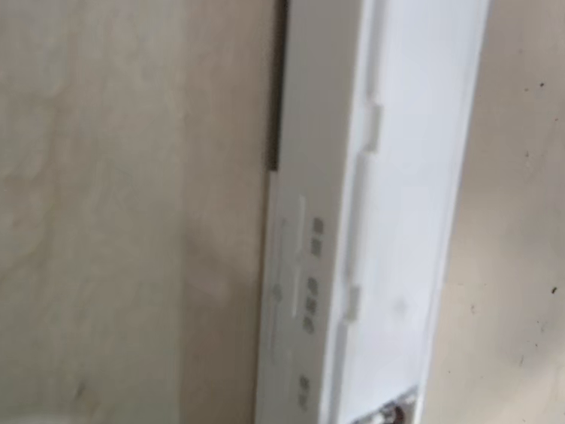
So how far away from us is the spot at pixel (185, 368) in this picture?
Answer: 9.2 cm
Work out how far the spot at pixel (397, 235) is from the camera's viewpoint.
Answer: 8.9 cm
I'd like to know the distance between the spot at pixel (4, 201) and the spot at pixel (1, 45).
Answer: 1.8 cm
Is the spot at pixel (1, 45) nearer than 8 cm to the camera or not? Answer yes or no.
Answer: Yes
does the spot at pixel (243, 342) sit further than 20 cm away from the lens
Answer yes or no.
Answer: No
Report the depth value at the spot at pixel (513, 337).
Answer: 21.4 cm
